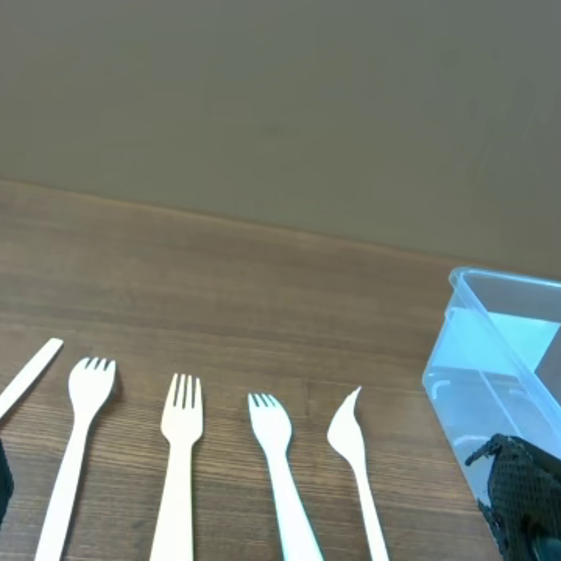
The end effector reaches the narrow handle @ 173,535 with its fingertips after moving 3.9 cm left, 15.8 cm down and 10.4 cm forward.
